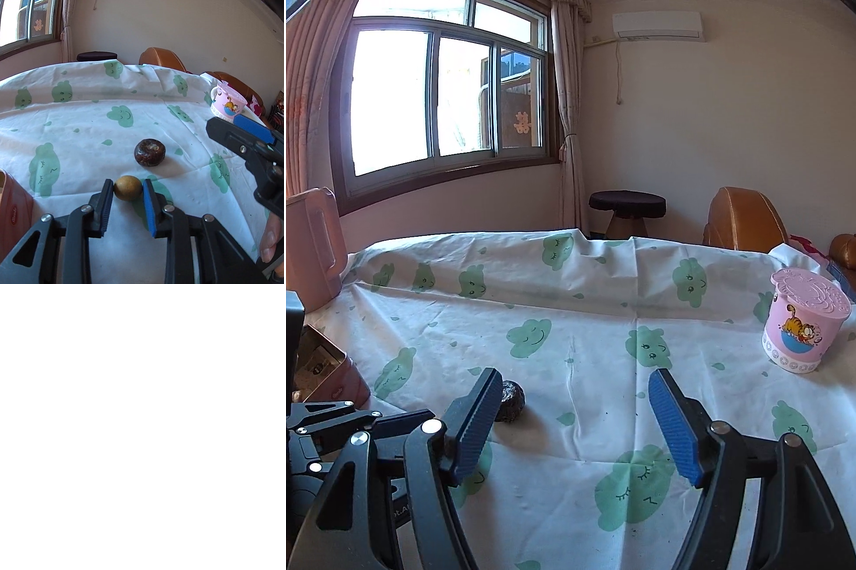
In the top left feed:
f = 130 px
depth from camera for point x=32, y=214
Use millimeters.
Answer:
82mm
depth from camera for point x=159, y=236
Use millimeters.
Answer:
64mm
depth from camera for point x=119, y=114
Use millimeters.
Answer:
224mm
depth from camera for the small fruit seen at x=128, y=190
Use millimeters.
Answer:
110mm
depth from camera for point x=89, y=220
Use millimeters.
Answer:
65mm
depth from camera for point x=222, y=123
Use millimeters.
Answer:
89mm
